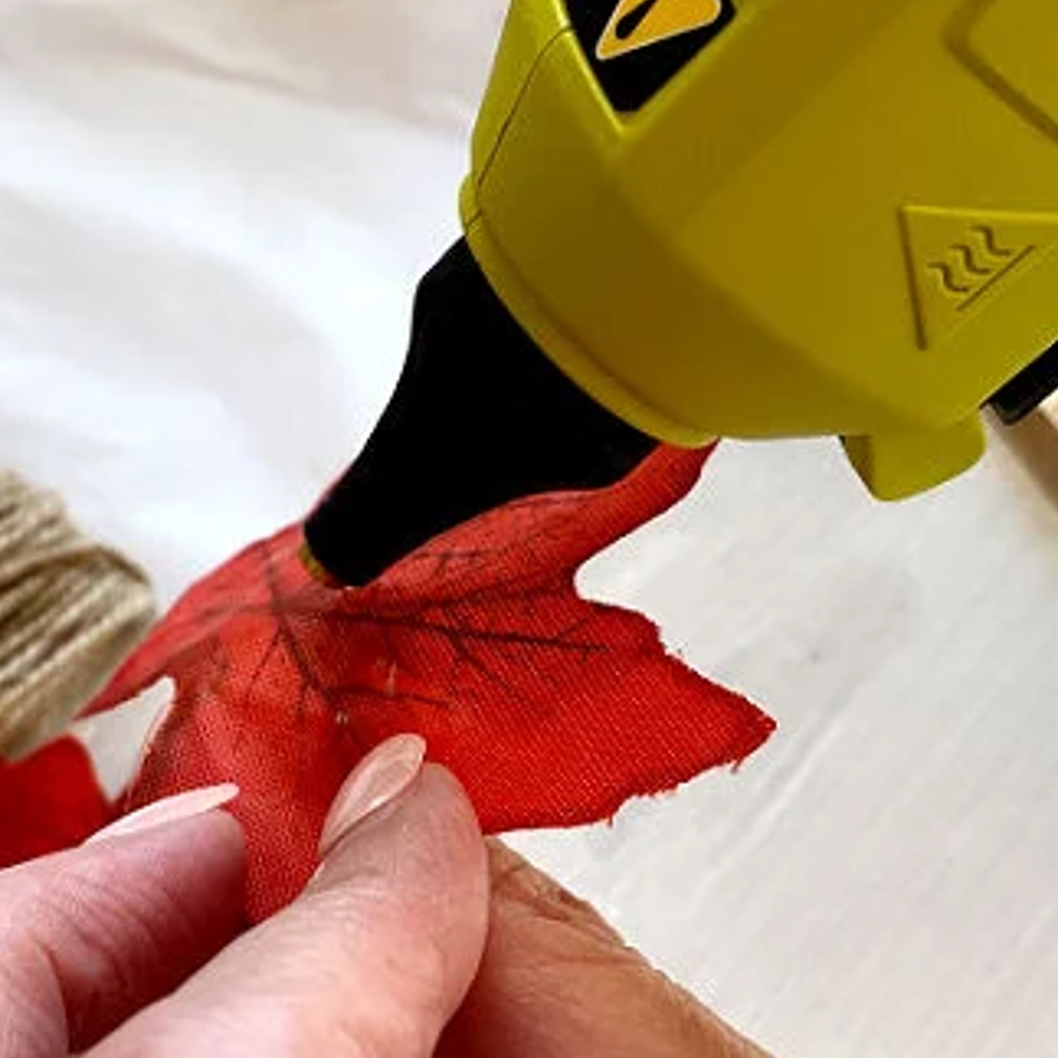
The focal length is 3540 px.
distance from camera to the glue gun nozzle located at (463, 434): 0.319 metres
